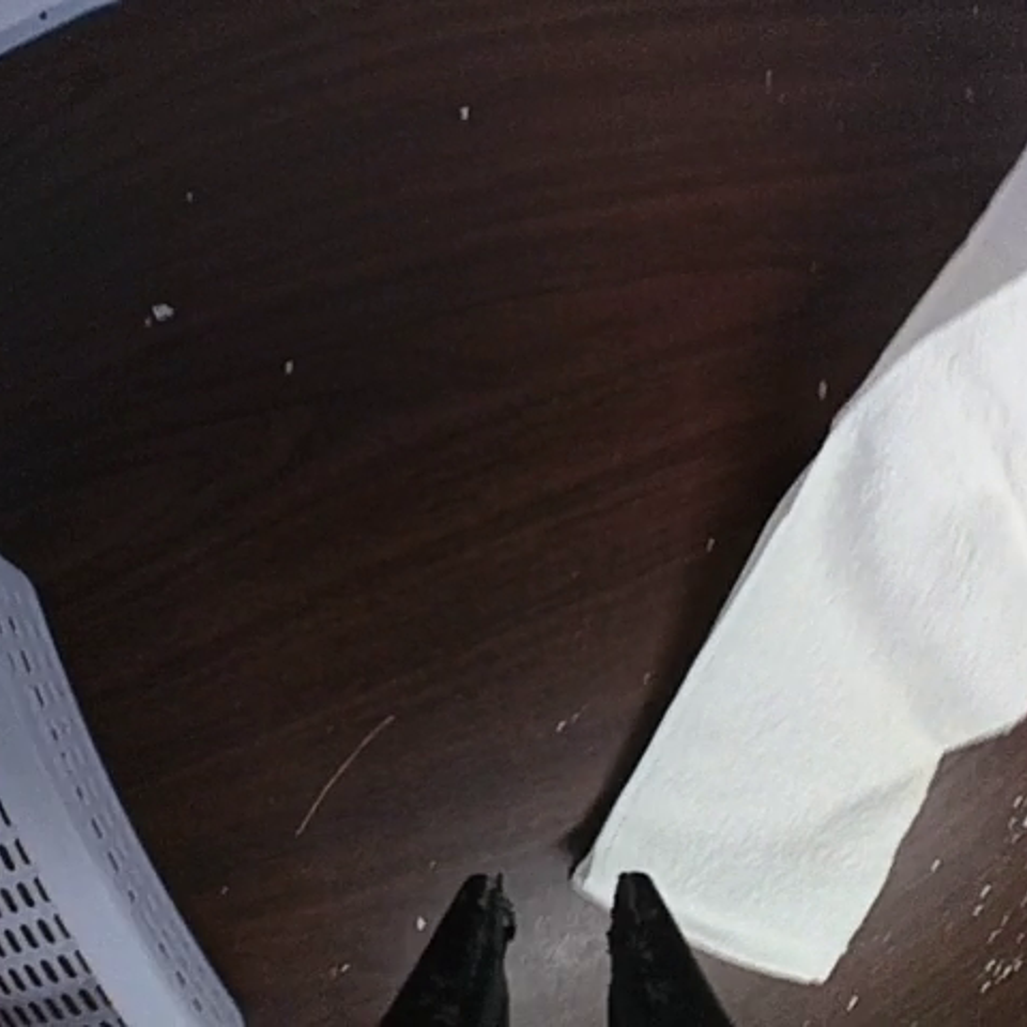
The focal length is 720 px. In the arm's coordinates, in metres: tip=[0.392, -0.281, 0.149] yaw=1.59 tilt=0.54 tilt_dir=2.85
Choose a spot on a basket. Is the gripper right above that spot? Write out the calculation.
Basket: at (3, 865)
Going straight down, the gripper lands at: (481, 728)
Error right in the picture ≈ -0.184 m
Error up in the picture ≈ -0.062 m
Picture right, in the arm's axes = (cos(yaw), sin(yaw)) = (cos(1.59), sin(1.59)) = (-0.019, 1.000)
Picture up, in the arm's axes = (-sin(yaw), cos(yaw)) = (-1.000, -0.019)
Move = error right * picture right + error up * picture up = -0.184 * (-0.019, 1.000) + (-0.062) * (-1.000, -0.019) = (0.065, -0.183) m
Target = tip + move = (0.392, -0.281) + (0.065, -0.183) = (0.457, -0.464) m
Distance to move = sqrt(0.065^2 + (-0.183)^2) = 0.194 m
Lined up (within 0.02 m)? 0.194 >= 0.02, so no
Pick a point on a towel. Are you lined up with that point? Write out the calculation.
Towel: at (878, 642)
Going straight down, the gripper lands at: (481, 728)
Error right in the picture ≈ 0.151 m
Error up in the picture ≈ 0.025 m
Picture right, in the arm's axes = (cos(yaw), sin(yaw)) = (cos(1.59), sin(1.59)) = (-0.019, 1.000)
Picture up, in the arm's axes = (-sin(yaw), cos(yaw)) = (-1.000, -0.019)
Move = error right * picture right + error up * picture up = 0.151 * (-0.019, 1.000) + 0.025 * (-1.000, -0.019) = (-0.028, 0.151) m
Target = tip + move = (0.392, -0.281) + (-0.028, 0.151) = (0.364, -0.130) m
Distance to move = sqrt((-0.028)^2 + 0.151^2) = 0.154 m
Lined up (within 0.02 m)? 0.154 >= 0.02, so no
